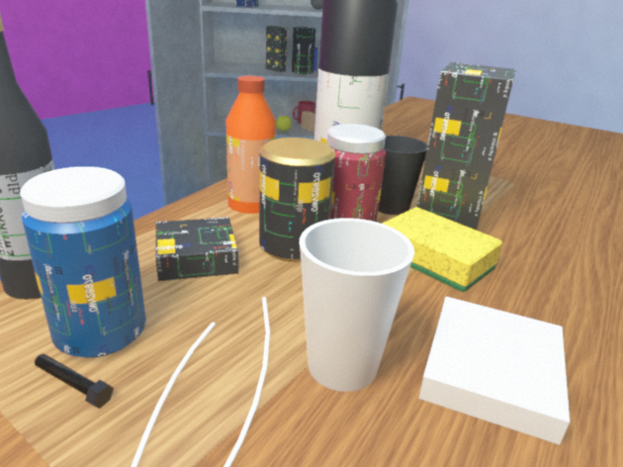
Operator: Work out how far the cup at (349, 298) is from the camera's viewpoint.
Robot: About 30.5cm.
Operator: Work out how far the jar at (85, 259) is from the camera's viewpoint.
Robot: About 32.4cm.
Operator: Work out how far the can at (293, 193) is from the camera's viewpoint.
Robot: About 46.5cm.
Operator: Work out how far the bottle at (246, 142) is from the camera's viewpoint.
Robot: About 55.5cm.
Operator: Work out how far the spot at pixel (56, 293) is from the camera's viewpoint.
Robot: About 33.4cm.
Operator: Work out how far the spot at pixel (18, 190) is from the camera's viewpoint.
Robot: About 38.0cm.
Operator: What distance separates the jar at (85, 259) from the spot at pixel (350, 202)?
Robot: About 28.3cm.
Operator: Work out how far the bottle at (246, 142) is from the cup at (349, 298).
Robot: About 30.4cm.
